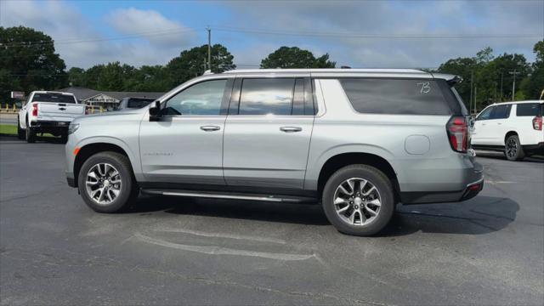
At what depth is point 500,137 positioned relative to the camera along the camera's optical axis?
14.8 m

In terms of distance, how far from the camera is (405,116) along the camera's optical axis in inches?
205

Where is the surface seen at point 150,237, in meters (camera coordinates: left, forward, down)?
(1.37, 5.32, 0.96)

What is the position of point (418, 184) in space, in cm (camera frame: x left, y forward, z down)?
(-160, 513, 34)

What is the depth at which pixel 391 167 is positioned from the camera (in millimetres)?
5324

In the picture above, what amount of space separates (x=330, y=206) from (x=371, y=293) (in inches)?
63.6

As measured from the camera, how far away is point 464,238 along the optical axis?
18.1 feet

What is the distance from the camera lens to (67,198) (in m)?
7.34

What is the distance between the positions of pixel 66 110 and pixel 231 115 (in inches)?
510

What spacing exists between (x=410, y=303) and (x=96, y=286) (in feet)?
8.46

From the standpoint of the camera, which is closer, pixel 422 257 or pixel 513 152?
pixel 422 257

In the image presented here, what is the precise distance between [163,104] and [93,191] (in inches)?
60.7

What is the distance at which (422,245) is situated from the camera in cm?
521

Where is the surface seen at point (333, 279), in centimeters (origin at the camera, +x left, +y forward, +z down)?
(-55, 416, 112)

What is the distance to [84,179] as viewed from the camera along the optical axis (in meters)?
6.25

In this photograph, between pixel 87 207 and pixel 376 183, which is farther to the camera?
pixel 87 207

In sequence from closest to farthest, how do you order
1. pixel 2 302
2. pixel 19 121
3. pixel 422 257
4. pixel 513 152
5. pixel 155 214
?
1. pixel 2 302
2. pixel 422 257
3. pixel 155 214
4. pixel 513 152
5. pixel 19 121

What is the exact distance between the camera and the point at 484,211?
22.8 feet

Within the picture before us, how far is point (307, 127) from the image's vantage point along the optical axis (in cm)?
541

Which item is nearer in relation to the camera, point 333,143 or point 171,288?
point 171,288

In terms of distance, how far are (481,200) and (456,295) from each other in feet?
14.3

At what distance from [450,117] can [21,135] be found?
740 inches

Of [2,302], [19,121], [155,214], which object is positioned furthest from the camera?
[19,121]
